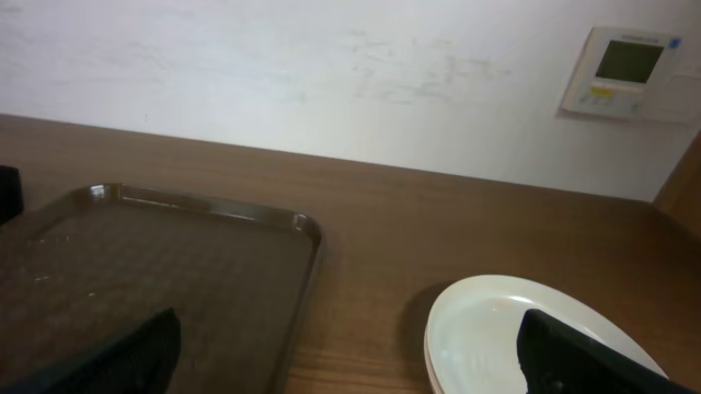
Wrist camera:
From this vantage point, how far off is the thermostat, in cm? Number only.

53.0

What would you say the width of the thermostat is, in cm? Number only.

14.1

